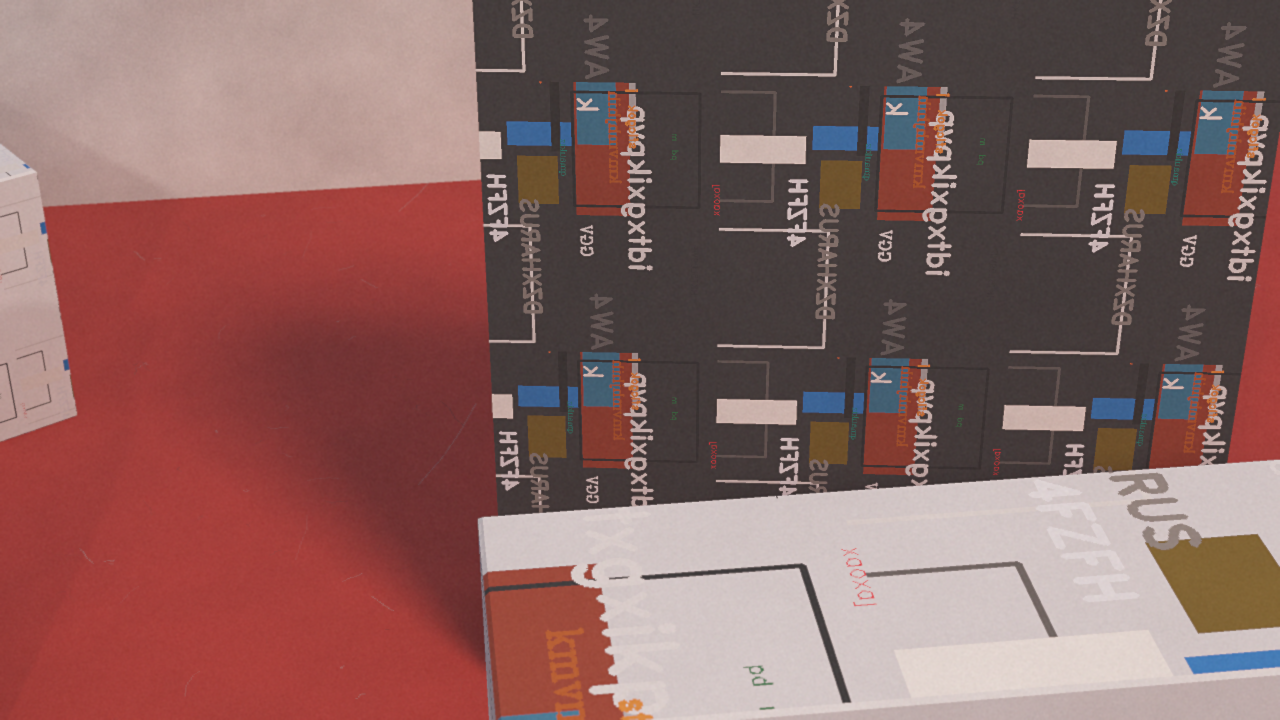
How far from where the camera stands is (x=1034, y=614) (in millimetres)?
320

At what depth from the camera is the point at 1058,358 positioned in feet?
1.830

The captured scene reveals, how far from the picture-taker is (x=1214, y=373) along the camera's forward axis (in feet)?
1.829

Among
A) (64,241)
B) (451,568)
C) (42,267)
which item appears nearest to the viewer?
(451,568)

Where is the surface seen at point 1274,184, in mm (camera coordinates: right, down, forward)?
(292, -81, 941)

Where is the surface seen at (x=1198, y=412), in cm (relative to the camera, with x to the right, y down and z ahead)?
(15.4, 1.4, 56.4)

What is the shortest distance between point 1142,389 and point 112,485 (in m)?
0.367

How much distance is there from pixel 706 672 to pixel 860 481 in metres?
0.278

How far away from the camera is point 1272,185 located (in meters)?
0.940

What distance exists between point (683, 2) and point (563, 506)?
0.156 meters

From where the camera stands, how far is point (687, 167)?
1.758 feet

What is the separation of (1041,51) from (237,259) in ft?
1.508

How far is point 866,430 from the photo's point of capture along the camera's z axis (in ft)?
1.878

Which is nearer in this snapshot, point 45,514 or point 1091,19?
point 1091,19

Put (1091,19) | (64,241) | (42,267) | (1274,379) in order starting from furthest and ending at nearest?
(64,241)
(1274,379)
(42,267)
(1091,19)

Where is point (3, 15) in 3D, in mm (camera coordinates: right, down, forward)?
(-275, -149, 885)

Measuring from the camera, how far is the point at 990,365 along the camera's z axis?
0.560 meters

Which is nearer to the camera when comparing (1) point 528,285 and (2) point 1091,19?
(2) point 1091,19

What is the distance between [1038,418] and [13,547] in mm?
350

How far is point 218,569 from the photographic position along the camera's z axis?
2.238 ft

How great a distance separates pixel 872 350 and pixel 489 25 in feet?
0.449

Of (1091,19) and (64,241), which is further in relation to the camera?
(64,241)

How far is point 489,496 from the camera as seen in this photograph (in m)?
0.719
